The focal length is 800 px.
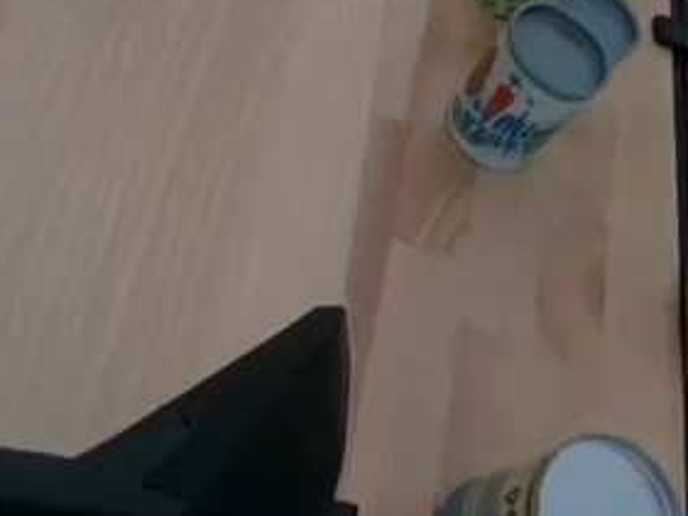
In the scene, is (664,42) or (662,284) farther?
(664,42)

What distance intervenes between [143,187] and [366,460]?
7.72 inches

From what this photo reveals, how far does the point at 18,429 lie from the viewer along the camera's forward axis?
20.9 centimetres

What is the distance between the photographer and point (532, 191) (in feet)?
1.586

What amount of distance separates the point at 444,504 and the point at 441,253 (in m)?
0.136

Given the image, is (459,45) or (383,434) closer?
(383,434)

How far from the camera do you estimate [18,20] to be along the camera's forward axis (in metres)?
0.254

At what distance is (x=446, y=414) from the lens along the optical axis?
1.334 ft

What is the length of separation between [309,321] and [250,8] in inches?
8.18

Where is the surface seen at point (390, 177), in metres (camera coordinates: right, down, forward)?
(0.028, -0.047, 0.454)

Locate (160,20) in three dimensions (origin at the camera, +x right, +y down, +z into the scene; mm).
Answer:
(-60, -79, 270)

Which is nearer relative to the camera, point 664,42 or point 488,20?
point 488,20

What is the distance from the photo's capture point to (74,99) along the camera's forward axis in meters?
0.249

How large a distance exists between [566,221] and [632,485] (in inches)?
8.01

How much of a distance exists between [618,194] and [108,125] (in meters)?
0.360

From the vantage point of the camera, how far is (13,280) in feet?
0.730

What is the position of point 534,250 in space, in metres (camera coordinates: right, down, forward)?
(0.116, -0.005, 0.466)

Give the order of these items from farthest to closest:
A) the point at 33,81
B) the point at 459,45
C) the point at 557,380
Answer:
1. the point at 459,45
2. the point at 557,380
3. the point at 33,81

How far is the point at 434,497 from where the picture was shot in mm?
387

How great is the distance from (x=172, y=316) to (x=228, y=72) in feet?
0.288

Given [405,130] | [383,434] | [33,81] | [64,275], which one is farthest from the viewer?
[405,130]

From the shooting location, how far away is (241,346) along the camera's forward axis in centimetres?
23.4

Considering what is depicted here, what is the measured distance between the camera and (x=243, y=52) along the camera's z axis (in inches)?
10.82
